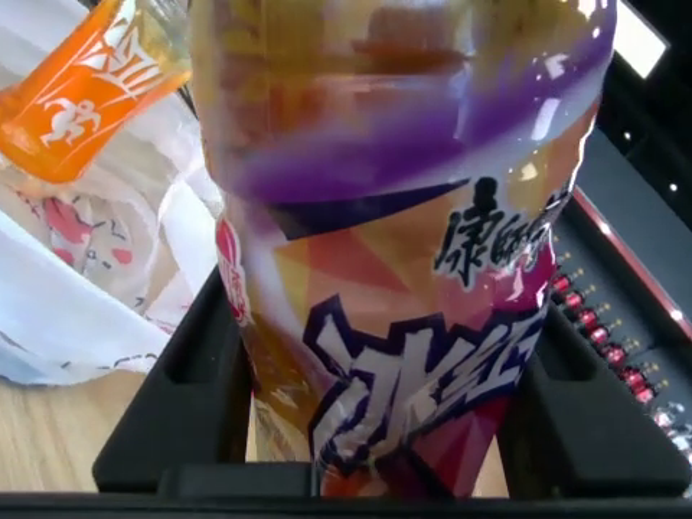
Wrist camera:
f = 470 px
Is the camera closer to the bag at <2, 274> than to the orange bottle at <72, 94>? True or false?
True
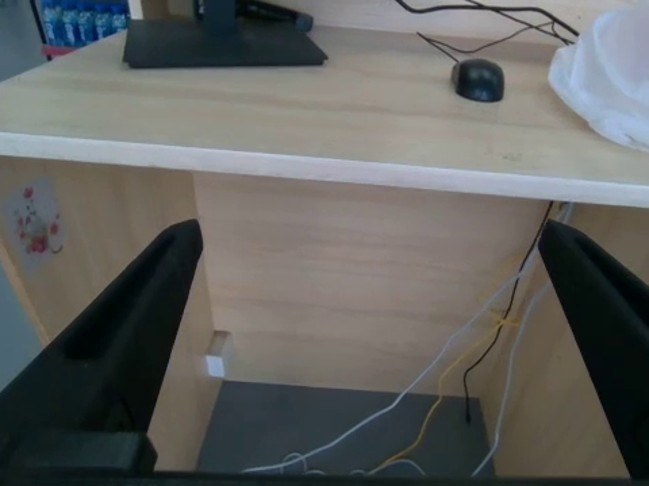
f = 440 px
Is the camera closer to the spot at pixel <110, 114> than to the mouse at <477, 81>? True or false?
True
